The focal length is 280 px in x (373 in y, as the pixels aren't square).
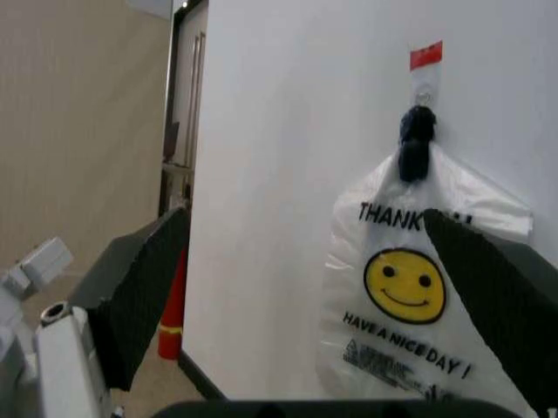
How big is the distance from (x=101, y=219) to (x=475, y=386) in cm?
212.2

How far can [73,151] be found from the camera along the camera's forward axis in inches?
72.03

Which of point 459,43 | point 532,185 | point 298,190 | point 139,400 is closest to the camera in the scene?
point 532,185

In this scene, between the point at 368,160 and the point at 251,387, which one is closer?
the point at 368,160

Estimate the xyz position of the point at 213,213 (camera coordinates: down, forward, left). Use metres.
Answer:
(0.009, 0.929, 0.208)

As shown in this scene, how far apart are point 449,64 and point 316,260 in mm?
357

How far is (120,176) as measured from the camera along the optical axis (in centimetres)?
196.9

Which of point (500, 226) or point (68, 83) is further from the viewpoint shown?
point (68, 83)

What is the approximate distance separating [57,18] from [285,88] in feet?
6.220

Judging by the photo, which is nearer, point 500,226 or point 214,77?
point 500,226

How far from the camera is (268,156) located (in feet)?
2.445

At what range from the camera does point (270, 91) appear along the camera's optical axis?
752mm

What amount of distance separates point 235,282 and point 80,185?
159.0cm

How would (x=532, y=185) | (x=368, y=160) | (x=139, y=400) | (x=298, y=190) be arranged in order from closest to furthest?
(x=532, y=185) → (x=368, y=160) → (x=298, y=190) → (x=139, y=400)

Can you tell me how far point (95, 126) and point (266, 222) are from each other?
1.720 metres

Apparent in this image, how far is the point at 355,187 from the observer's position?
54.1cm

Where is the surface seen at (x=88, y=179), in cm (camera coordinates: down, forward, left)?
(-15.2, 187.2, 125.5)

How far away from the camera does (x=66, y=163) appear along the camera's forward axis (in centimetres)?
181.1

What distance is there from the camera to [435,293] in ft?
1.376

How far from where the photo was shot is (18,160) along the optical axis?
1.690 metres

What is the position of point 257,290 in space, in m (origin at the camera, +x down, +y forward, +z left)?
(0.157, 0.742, 0.050)

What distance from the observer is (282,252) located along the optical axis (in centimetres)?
68.5

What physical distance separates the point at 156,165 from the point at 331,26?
178.7 centimetres
